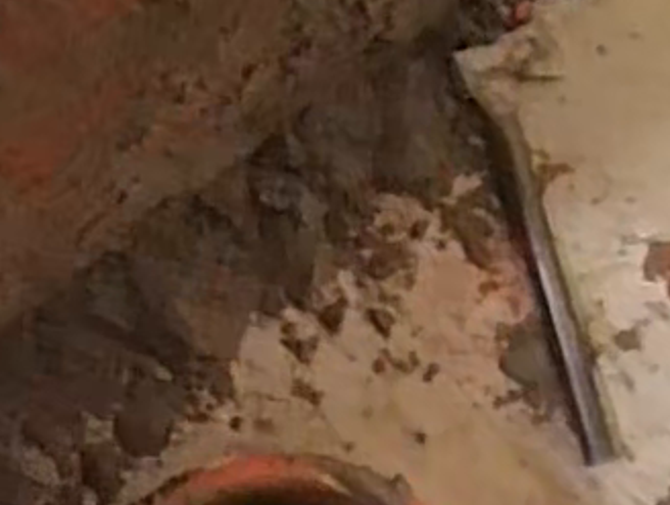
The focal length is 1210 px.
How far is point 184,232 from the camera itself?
29.43 inches

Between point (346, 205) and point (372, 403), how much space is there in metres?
0.13

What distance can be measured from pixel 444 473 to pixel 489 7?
292 mm

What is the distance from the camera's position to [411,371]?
77.8cm

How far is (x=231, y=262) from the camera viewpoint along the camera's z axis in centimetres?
75.6

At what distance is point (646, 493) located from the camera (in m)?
0.79

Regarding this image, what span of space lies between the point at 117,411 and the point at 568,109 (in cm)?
34.4

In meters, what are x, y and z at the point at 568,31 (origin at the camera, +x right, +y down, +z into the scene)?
(0.145, -0.137, 0.790)

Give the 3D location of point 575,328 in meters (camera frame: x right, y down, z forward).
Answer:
(0.148, 0.048, 0.770)

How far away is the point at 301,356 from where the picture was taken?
0.77 m

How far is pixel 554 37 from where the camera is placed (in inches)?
30.97

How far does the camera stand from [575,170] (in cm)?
79.3

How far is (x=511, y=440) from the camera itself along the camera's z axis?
778 millimetres

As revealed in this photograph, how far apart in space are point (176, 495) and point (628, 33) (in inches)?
16.30

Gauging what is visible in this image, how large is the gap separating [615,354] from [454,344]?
10.3 centimetres

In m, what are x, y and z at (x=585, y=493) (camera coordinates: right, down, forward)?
(0.160, 0.155, 0.786)

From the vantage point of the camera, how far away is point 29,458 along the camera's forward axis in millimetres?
742

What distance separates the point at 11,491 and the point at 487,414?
1.004 ft
